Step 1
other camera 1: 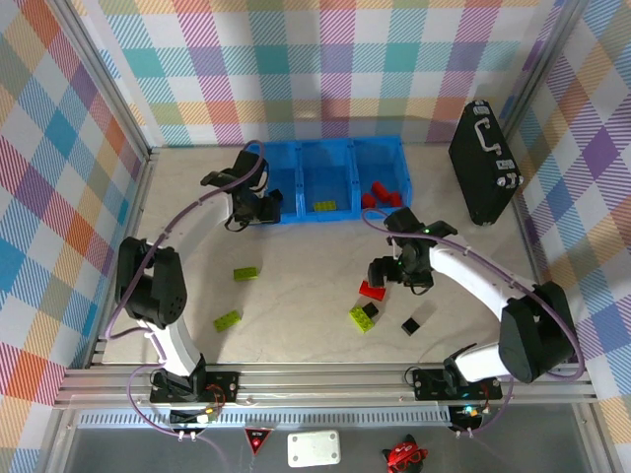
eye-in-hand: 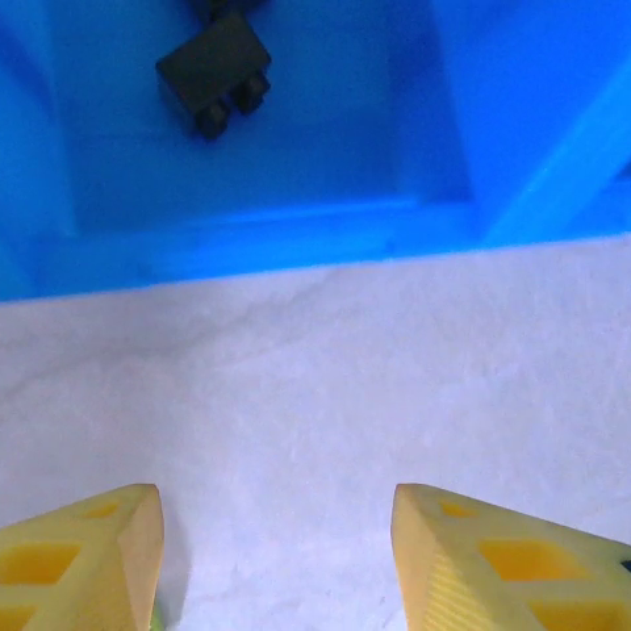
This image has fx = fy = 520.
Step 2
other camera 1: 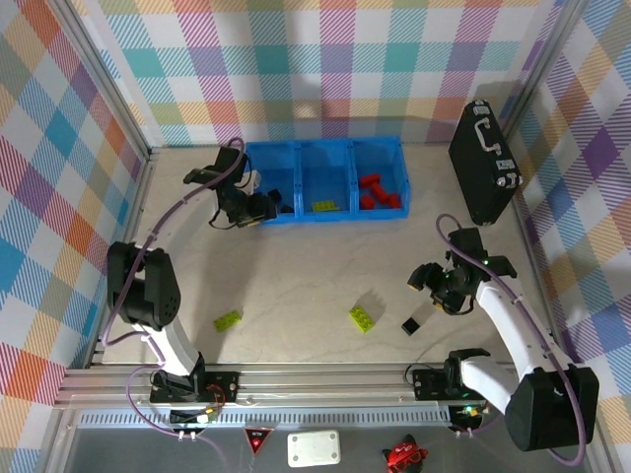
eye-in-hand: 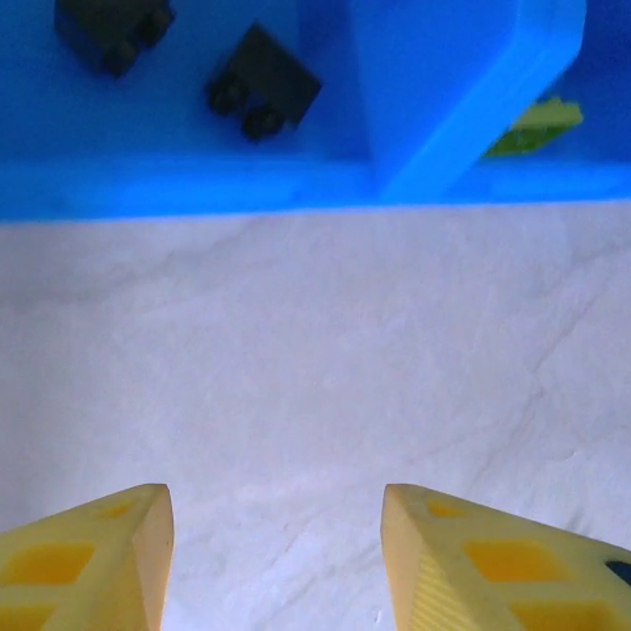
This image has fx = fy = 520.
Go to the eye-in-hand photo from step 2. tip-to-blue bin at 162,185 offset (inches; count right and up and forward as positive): (-1.3, +1.6, +3.2)
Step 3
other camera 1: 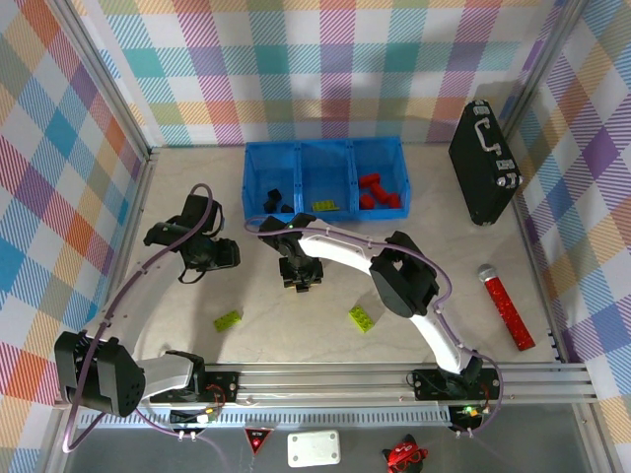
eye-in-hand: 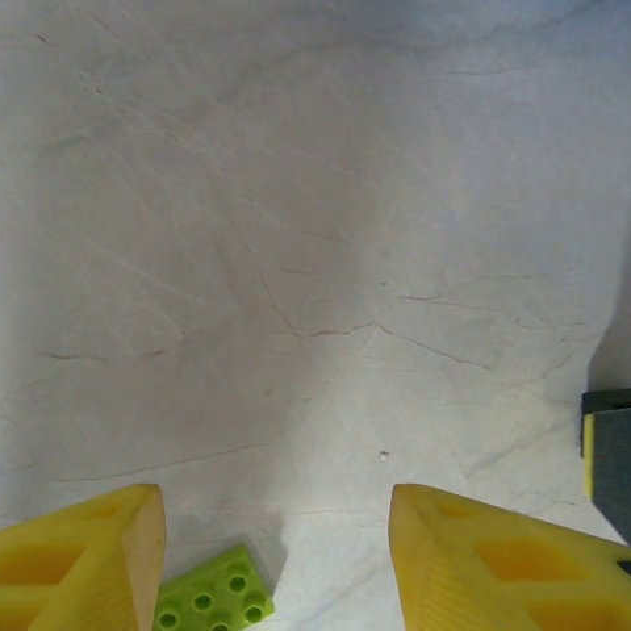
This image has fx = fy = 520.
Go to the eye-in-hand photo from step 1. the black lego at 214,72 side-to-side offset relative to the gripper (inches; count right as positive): -0.7
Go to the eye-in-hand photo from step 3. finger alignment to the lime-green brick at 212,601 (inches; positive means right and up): (-1.0, -5.3)
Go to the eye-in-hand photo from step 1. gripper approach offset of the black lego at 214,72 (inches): 4.4
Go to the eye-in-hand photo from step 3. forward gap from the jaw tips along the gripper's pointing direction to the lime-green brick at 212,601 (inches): 3.0
